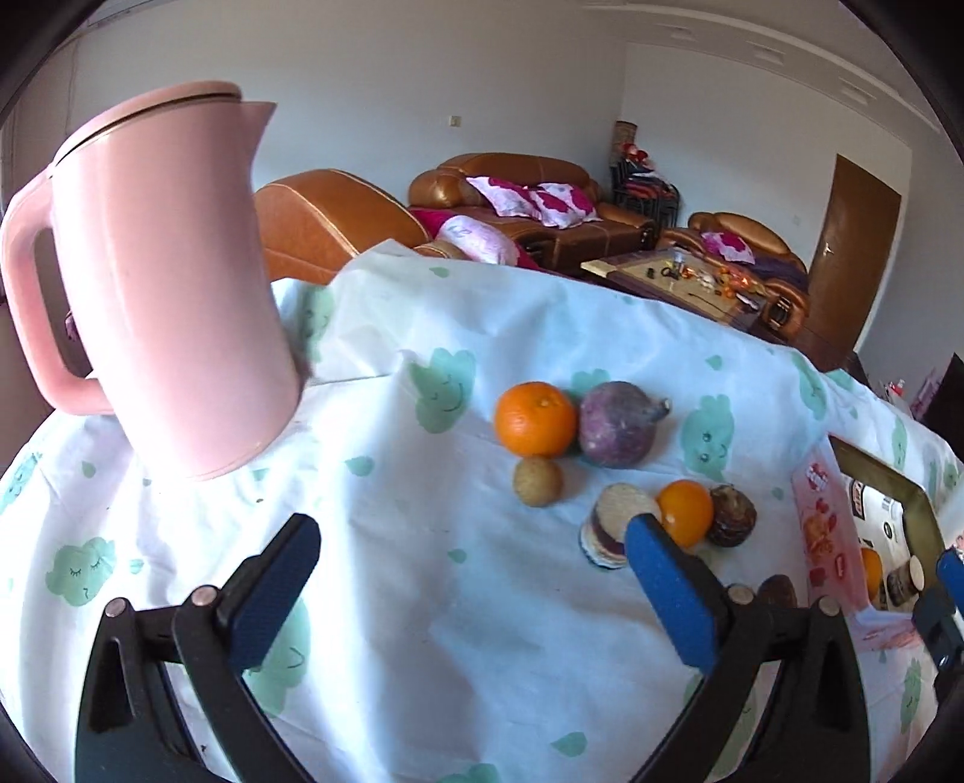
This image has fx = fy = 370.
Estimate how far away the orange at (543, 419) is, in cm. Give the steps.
Real span ≈ 4.6 cm
Opposite edges: (494, 417), (576, 421)
Span in the image = √((576 − 494)² + (421 − 417)²) = 82 px
Distance from the camera = focal length × real span ÷ span in the image = 370 × 4.6 ÷ 82 = 20.8 cm
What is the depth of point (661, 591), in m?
0.078
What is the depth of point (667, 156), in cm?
304.3
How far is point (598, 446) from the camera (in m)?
0.193
